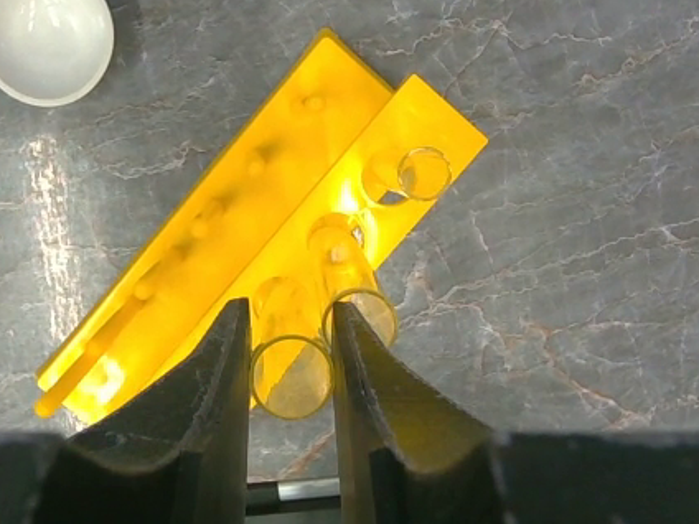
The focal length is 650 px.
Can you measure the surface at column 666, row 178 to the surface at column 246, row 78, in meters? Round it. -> 0.23 meters
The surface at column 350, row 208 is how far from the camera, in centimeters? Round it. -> 24 centimeters
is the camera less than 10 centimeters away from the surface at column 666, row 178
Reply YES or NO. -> NO
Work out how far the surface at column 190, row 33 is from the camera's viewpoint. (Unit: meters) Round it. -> 0.31 meters
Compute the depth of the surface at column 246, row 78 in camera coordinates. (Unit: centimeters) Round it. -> 31 centimeters
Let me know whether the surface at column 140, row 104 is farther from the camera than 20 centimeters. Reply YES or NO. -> YES
